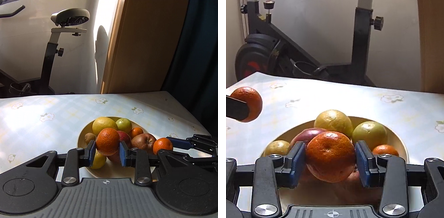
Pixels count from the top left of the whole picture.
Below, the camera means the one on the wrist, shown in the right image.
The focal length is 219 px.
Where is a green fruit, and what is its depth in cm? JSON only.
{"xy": [370, 133], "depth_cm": 26.9}
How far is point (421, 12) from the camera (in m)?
0.382
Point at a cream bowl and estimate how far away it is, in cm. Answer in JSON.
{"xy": [395, 135], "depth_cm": 27.9}
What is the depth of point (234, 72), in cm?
135.8
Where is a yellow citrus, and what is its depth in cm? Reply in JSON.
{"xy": [333, 122], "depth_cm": 28.7}
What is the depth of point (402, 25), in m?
0.981
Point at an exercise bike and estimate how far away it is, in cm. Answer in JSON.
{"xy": [288, 48], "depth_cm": 100.4}
